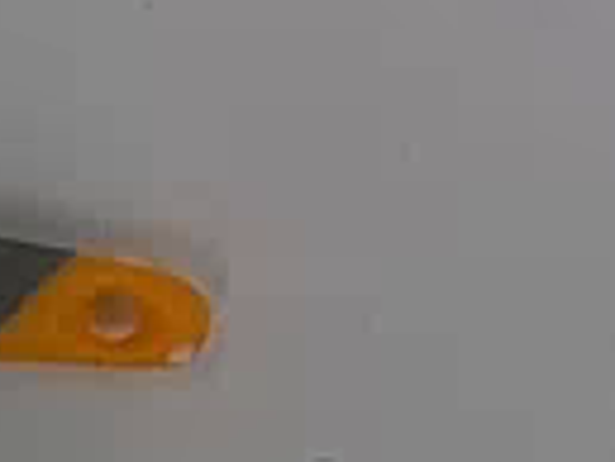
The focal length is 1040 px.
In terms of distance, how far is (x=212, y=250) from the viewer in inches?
7.55

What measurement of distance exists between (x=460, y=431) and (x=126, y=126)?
85mm

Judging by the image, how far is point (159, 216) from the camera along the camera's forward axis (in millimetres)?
189

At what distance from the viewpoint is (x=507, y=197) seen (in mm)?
203

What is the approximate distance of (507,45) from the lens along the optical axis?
0.198m

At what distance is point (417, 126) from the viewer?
0.646 feet

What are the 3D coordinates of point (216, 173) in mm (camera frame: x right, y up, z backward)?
(-17, 10, -190)

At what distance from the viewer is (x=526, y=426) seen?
210 millimetres

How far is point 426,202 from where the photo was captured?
0.199m

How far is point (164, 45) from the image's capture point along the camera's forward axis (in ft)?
0.604

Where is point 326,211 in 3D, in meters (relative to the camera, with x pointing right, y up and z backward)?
(0.003, 0.004, -0.195)

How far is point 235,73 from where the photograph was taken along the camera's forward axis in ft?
0.616

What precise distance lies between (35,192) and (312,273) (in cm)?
5.3

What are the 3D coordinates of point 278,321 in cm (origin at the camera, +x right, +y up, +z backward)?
(-0.6, -1.7, -19.7)

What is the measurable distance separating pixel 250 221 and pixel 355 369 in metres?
0.034
